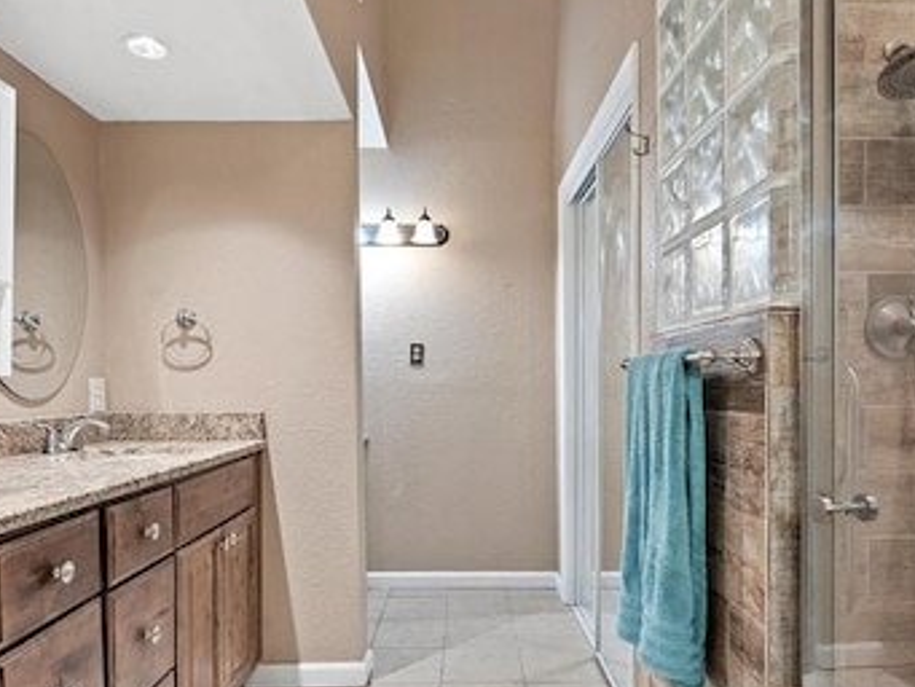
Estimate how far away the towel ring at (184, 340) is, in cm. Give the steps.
Edges: (187, 309), (187, 372)
Physical span ~ 23.6 cm
Span in the image = 372 - 309 = 63 px
Focal length ~ 740 px
Distance = focal length * physical span / span in the image = 740 * 23.6 / 63 = 277.2 cm
